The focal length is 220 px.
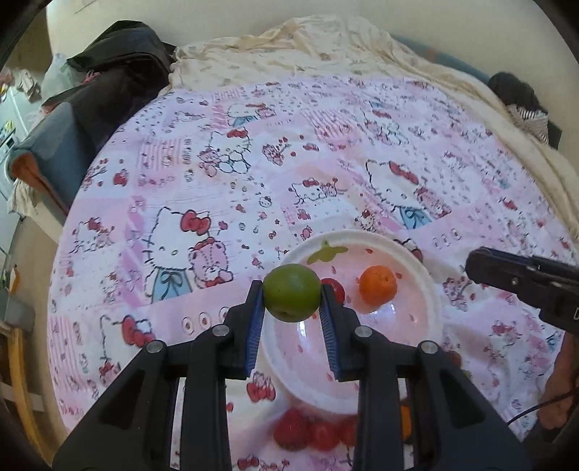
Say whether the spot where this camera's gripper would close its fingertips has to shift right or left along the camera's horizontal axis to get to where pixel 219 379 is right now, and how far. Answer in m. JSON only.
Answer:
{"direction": "left", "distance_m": 0.022}

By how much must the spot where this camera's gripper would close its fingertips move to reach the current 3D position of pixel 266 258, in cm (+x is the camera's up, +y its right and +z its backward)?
(0.7, -2.6, -10.9)

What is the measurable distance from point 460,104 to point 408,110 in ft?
1.065

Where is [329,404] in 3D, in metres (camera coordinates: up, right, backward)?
(-0.149, 0.034, -0.148)

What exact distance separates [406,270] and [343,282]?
0.257ft

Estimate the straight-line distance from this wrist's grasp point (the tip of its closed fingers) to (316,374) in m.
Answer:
0.116

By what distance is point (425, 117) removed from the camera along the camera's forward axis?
1.501 ft

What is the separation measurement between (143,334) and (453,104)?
0.996 m

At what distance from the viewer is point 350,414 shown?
0.140 m

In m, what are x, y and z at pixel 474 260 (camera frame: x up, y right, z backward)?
(-0.018, 0.118, -0.106)

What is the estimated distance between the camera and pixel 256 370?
0.582 feet

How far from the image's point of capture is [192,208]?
0.903 feet

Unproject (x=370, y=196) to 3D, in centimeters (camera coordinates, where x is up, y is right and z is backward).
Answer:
(4.9, 10.8, -28.7)

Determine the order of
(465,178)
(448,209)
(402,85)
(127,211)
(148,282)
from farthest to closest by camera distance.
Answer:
(402,85) → (465,178) → (448,209) → (127,211) → (148,282)

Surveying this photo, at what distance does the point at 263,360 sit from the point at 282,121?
15.79 inches

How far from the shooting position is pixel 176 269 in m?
0.217

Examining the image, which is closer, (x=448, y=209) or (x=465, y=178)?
(x=448, y=209)

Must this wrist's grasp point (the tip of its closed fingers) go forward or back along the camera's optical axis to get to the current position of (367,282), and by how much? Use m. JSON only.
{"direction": "forward", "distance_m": 0.085}

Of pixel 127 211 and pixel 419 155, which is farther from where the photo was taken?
pixel 419 155

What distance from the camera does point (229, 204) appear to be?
0.282 meters

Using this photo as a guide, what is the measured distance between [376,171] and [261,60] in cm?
80.0

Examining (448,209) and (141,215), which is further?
(448,209)

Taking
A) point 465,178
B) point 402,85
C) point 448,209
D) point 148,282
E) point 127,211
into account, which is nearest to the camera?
point 148,282

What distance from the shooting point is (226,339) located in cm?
7.2

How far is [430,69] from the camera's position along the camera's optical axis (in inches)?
24.84

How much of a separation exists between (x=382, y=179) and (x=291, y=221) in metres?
0.162

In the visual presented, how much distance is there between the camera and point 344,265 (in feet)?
0.822
